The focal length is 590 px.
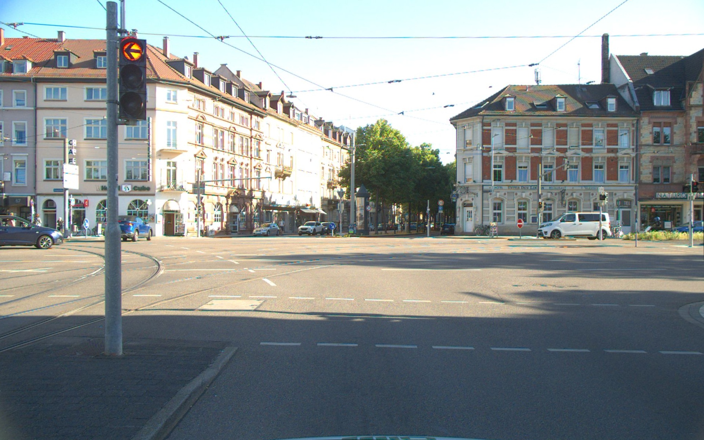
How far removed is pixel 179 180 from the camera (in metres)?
58.3

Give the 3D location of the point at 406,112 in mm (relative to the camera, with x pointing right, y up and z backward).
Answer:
(1957, 3958, -23679)

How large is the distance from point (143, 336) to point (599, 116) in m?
57.6

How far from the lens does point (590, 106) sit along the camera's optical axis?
194 feet

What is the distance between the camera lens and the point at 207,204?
62.9 m

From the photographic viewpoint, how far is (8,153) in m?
56.9

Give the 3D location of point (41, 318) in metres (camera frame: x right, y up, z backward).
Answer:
(-4.46, -1.38, -8.36)

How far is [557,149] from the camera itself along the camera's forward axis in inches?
2289

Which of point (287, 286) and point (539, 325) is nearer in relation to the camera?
point (539, 325)

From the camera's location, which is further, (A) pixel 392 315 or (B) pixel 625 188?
(B) pixel 625 188

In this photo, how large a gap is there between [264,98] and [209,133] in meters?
16.0

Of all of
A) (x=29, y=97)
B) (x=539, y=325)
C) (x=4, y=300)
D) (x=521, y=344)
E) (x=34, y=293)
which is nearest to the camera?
(x=521, y=344)

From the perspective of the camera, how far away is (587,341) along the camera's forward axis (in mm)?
7519

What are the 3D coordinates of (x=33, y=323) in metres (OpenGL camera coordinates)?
(-4.33, -1.36, -7.90)

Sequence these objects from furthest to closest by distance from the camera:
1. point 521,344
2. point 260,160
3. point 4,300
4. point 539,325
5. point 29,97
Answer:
point 260,160 > point 29,97 > point 4,300 > point 539,325 > point 521,344

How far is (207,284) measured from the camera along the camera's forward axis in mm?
12510

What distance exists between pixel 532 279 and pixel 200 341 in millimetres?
9861

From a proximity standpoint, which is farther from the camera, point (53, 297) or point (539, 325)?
point (53, 297)

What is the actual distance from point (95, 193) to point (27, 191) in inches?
251

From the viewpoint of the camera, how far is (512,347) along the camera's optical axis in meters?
7.09

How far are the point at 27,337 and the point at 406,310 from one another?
213 inches

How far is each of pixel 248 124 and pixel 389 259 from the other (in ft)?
184

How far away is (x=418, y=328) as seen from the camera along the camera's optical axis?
8108 mm
